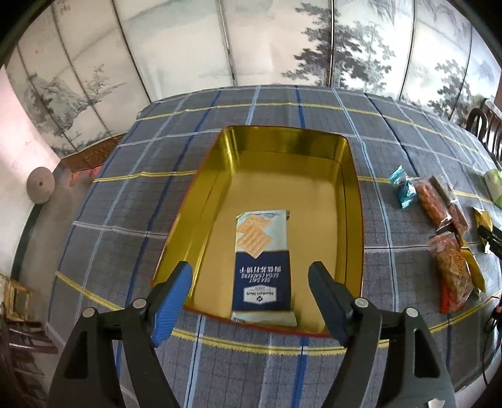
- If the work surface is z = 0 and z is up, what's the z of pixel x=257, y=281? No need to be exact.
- About 2 centimetres
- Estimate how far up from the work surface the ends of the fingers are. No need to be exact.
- About 7 centimetres
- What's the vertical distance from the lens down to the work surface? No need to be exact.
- About 20 centimetres
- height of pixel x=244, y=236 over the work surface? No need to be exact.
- About 2 centimetres
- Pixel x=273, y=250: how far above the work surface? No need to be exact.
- About 2 centimetres
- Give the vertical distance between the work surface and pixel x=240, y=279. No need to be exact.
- About 2 centimetres
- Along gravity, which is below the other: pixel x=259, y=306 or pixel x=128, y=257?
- Pixel x=128, y=257
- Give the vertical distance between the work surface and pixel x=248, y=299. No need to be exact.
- About 2 centimetres
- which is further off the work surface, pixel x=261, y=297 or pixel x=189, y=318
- Pixel x=261, y=297
